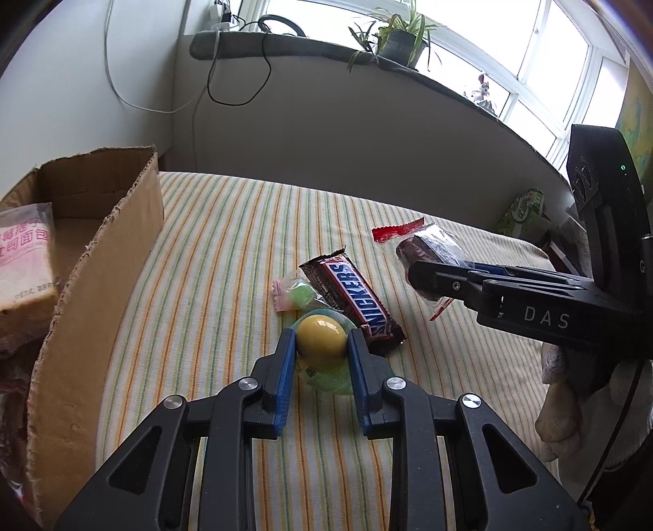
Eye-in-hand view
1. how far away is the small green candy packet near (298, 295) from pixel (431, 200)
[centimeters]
68.4
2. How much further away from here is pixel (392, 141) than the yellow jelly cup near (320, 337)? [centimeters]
45.0
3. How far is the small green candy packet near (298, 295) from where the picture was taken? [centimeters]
14.4
